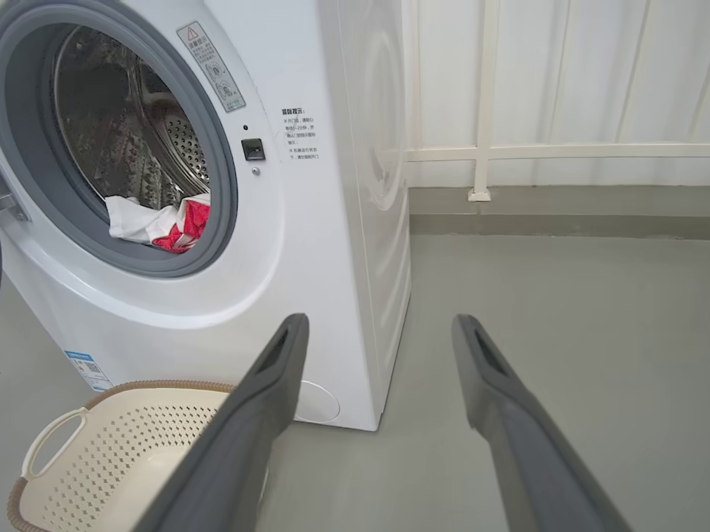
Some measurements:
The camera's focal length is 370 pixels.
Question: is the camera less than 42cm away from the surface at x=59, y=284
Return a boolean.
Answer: false

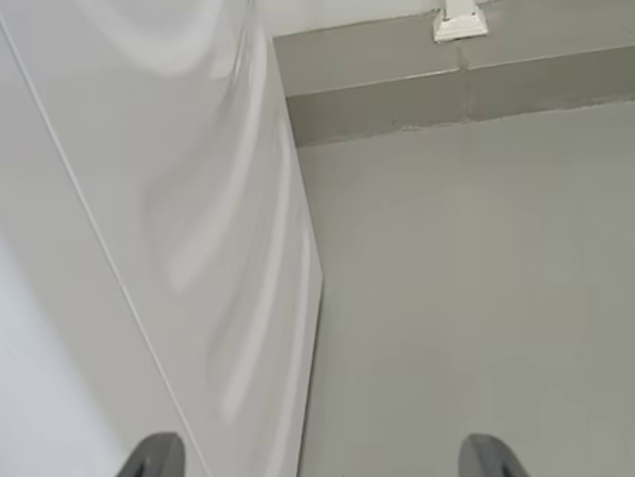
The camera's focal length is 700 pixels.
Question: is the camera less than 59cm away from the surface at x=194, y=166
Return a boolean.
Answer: true

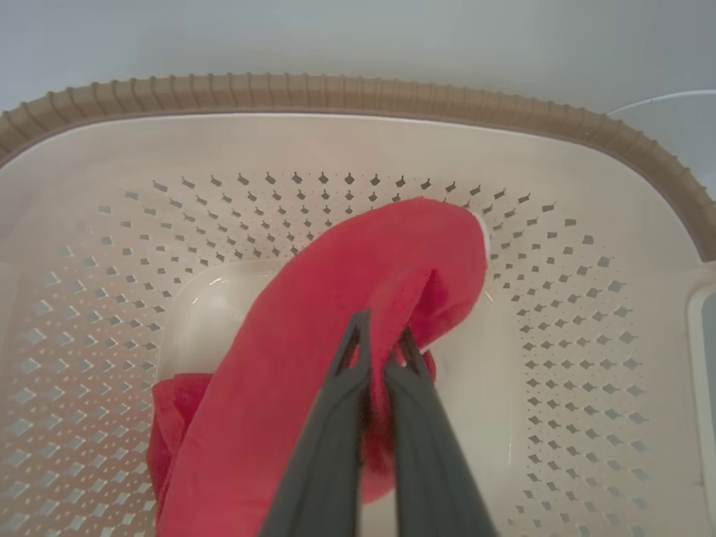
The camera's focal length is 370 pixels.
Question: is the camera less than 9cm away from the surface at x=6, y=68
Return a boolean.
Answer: false

